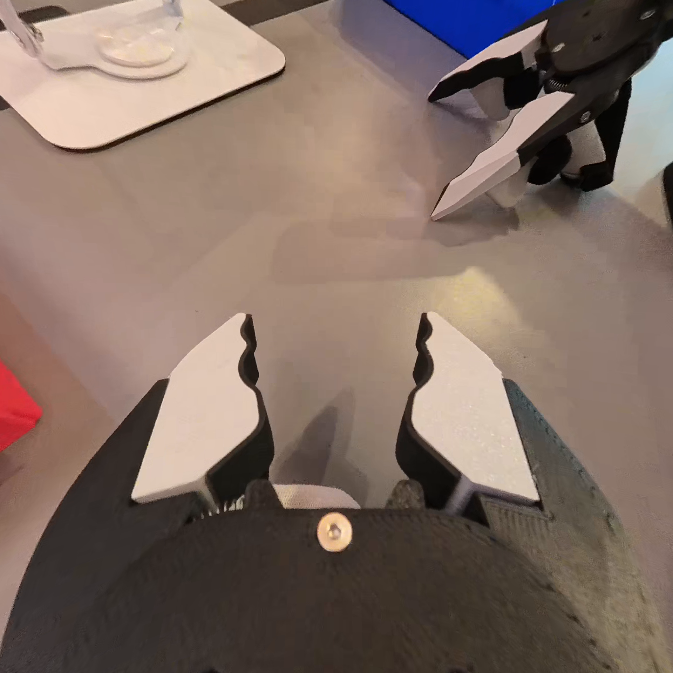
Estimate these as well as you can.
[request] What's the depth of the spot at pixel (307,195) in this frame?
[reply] approximately 22.3 centimeters
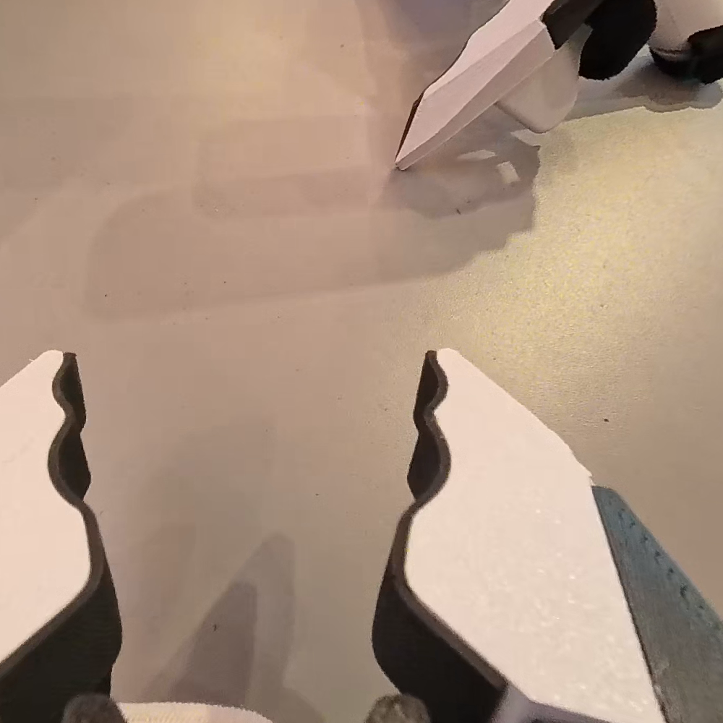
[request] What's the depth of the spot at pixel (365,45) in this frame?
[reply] approximately 28.8 centimeters
